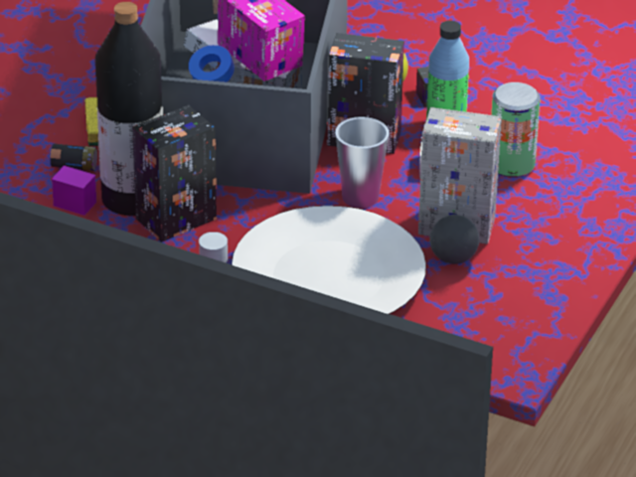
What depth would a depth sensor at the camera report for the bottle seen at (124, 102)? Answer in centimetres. That's 361 cm.
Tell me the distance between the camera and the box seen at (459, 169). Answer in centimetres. 361 cm.
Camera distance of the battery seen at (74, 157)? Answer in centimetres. Roughly 379 cm.
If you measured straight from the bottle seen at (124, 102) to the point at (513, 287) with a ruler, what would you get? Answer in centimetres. Roughly 57 cm.
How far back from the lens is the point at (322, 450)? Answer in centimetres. Close to 331 cm.
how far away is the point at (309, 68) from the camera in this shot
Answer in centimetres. The depth is 401 cm.
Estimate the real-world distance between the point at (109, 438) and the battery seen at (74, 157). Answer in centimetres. roughly 49 cm
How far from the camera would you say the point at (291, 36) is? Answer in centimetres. Close to 376 cm.
